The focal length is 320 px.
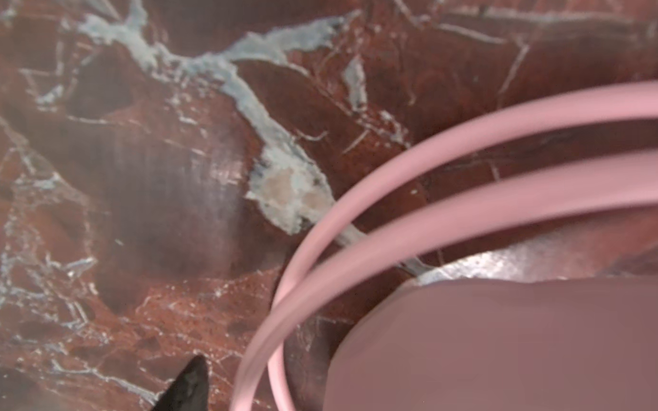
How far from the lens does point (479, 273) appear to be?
97 mm

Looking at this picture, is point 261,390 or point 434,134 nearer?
point 434,134

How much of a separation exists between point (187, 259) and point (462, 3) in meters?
0.095

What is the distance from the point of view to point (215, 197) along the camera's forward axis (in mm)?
87

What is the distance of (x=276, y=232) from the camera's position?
0.092 m

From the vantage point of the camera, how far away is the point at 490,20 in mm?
65

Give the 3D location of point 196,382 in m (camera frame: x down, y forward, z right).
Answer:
(0.041, 0.080, -0.033)

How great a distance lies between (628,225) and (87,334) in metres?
0.176

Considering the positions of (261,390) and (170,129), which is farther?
(261,390)

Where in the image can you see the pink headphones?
(541, 372)

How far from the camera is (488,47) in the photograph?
2.65 inches

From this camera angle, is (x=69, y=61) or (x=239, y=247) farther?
(x=239, y=247)

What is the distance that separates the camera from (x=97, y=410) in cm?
14.6

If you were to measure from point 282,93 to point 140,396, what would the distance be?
142 millimetres

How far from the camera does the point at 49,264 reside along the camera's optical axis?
0.102 meters

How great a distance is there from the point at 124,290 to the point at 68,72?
6.8cm

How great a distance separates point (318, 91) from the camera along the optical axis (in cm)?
7.2

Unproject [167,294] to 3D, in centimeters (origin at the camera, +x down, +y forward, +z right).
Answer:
(2.8, 10.6, -5.5)
